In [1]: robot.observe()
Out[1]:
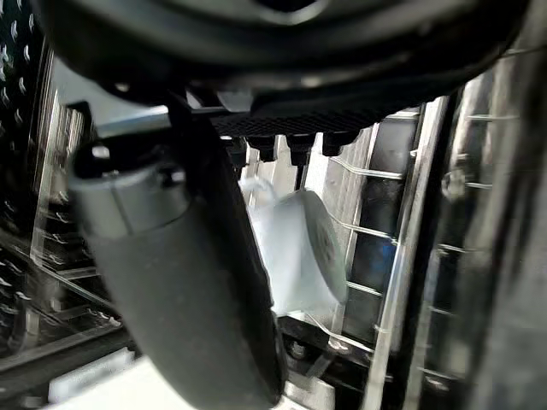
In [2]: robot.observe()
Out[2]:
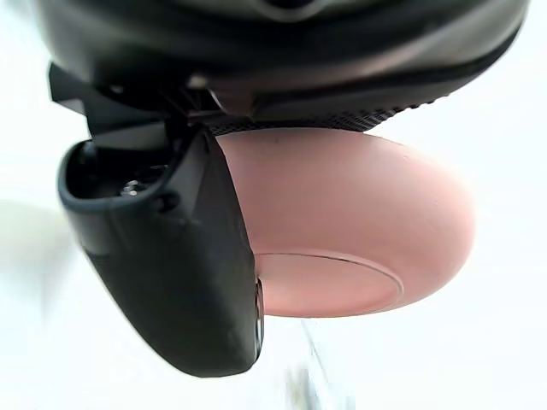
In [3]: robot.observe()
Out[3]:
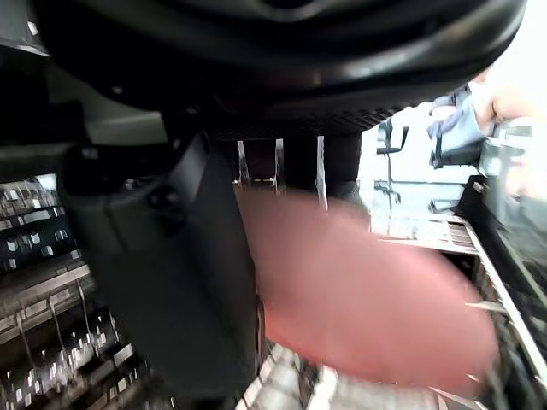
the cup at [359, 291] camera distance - 0.092 m
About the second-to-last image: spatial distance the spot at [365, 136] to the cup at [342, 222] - 0.030 m
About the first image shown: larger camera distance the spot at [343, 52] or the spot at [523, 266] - the spot at [523, 266]
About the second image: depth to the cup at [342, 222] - 0.093 m
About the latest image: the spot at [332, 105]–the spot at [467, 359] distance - 0.099 m
